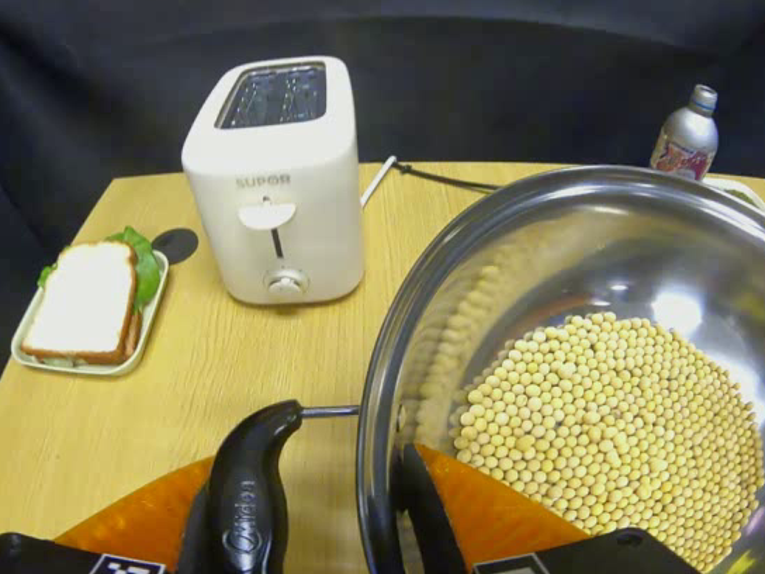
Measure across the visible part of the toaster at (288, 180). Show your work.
Physical size ≈ 10.8 cm
Edges: (190, 186), (356, 176)
Size in pixels = √((356 − 190)² + (186 − 176)²) = 166 px
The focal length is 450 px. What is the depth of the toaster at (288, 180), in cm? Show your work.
Distance from the camera = focal length × physical size / size in pixels = 450 × 10.8 / 166 = 29.3 cm
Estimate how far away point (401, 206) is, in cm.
45.5
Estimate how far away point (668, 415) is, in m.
0.161
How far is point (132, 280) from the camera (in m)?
0.347
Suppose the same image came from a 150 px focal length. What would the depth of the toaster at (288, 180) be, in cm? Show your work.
Distance from the camera = focal length × physical size / size in pixels = 150 × 10.8 / 166 = 9.8 cm
